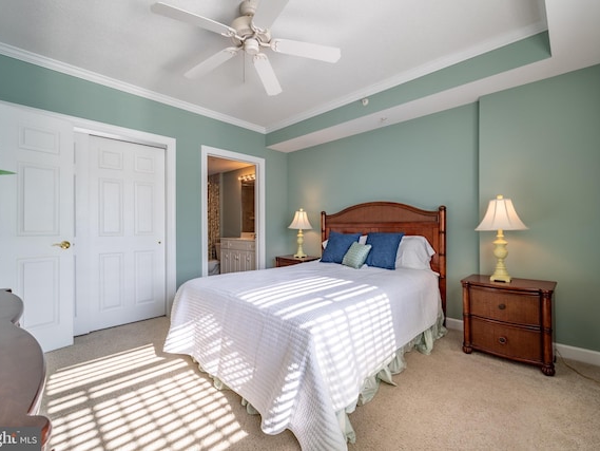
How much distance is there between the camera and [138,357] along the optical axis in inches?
99.0

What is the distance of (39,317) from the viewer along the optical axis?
259cm

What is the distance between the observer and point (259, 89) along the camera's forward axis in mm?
3229

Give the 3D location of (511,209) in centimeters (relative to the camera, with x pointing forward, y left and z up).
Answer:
(239, -176, 13)

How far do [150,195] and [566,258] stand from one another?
4.19 metres

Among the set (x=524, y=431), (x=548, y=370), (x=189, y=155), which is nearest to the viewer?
(x=524, y=431)

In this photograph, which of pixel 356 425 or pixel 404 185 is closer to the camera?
pixel 356 425

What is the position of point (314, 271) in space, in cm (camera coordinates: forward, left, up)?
(285, -15, -45)

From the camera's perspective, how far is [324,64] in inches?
108

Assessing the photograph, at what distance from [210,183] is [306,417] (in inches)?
241

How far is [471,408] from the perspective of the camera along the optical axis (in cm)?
175

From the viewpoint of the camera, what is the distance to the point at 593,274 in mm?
2270

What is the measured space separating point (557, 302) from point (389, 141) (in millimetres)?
2323

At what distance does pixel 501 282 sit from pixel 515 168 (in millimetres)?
1058

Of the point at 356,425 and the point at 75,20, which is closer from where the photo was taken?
the point at 356,425

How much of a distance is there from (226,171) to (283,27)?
4.52 metres

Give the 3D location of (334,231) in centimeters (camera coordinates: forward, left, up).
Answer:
(383, -46, -8)

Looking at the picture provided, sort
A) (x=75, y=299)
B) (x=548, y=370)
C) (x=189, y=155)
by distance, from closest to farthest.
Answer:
(x=548, y=370) → (x=75, y=299) → (x=189, y=155)

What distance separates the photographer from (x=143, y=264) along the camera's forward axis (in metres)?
3.47

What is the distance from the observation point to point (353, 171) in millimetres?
3997

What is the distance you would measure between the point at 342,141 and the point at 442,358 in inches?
116

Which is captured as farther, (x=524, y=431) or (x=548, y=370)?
(x=548, y=370)

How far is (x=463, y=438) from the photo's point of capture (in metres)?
1.50
